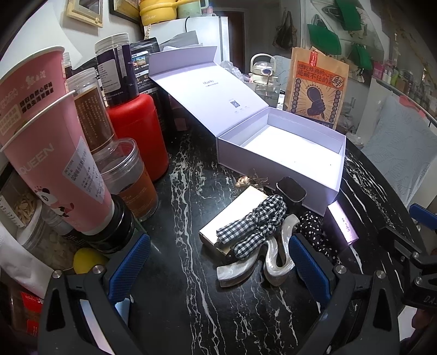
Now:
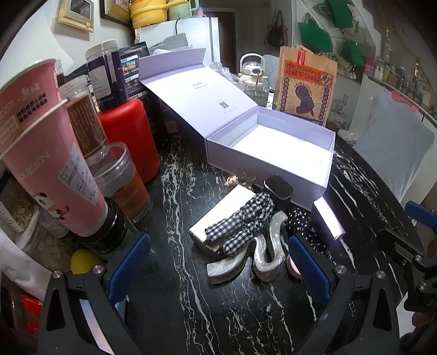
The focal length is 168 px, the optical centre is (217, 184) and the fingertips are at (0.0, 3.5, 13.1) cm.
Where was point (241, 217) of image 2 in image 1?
[254, 219]
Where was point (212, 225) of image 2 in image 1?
[223, 227]
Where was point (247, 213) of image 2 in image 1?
[260, 216]
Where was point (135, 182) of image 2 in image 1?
[143, 180]
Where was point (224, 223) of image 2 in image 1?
[236, 225]
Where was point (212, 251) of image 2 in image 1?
[223, 254]
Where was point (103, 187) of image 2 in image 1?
[110, 184]
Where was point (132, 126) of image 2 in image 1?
[141, 122]
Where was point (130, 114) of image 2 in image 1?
[139, 110]
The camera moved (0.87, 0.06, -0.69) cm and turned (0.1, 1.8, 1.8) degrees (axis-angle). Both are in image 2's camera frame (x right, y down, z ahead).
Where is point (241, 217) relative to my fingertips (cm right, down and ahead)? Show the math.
Match in image 1: (254, 219)
Lens distortion: small
With the camera's turn undone = (254, 219) rotated by (-0.1, -1.8, -1.8) degrees = (250, 218)
Parallax in x = 250 - 241 = 9 px, too small to triangulate
Depth by eye ≈ 18.0 cm
Right of the camera = (x - centre x) * depth / focal length = (241 - 217) * 18.0 / 168 = 2.6 cm
Down from the camera = (y - centre y) * depth / focal length = (217 - 184) * 18.0 / 168 = 3.5 cm
From the fingertips = (right, down, depth) - fingertips = (2.6, 3.5, 18.0) - (0.0, 3.5, 13.1) = (2.6, 0.0, 4.9) cm
Between the fingers? no
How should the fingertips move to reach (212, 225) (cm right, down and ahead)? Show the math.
Match in image 1: (223, 227)
Lens distortion: small
With the camera's turn undone = (223, 227) rotated by (-0.1, -1.8, -1.8) degrees = (219, 227)
Parallax in x = 219 - 212 = 7 px, too small to triangulate
Depth by eye ≈ 18.4 cm
Right of the camera ≈ -0.7 cm
Down from the camera ≈ 4.6 cm
From the fingertips = (right, down, depth) - fingertips = (-0.7, 4.6, 18.4) - (0.0, 3.5, 13.1) = (-0.7, 1.1, 5.3) cm
Between the fingers? no
